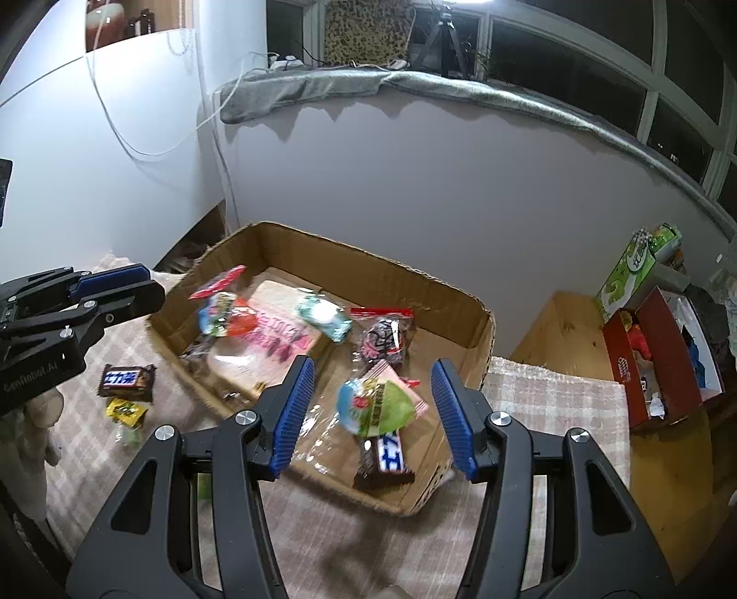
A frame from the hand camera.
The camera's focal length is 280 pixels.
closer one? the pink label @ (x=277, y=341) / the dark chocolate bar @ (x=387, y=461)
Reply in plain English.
The dark chocolate bar, by the look of it.
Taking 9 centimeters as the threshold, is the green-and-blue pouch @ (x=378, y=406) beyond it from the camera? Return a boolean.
True
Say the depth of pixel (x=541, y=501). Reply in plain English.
14.9 centimeters or so.
